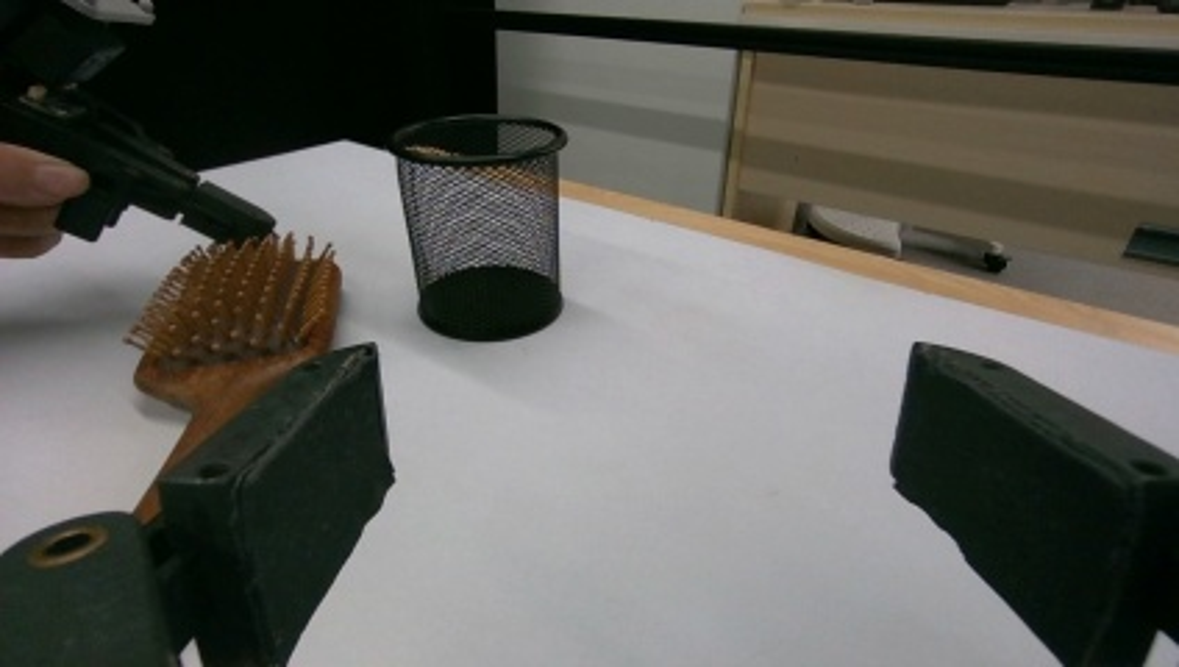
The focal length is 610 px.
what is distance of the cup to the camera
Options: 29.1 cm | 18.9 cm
29.1 cm
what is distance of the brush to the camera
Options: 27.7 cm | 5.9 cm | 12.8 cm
27.7 cm
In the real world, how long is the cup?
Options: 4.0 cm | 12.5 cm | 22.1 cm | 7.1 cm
12.5 cm
